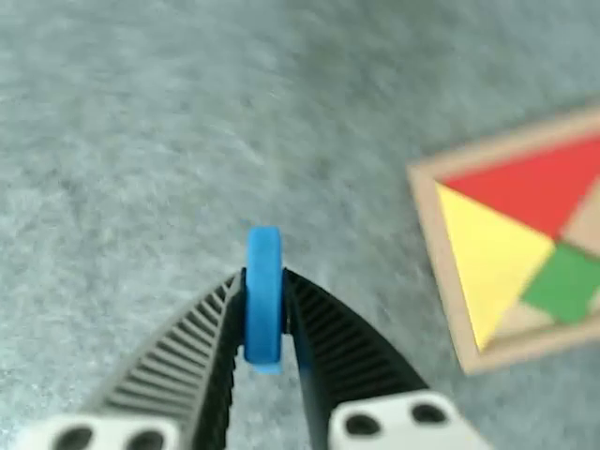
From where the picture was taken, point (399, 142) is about 19.6 cm away.
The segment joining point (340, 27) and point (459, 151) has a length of 7.6 cm.
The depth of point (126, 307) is 21.8 cm.
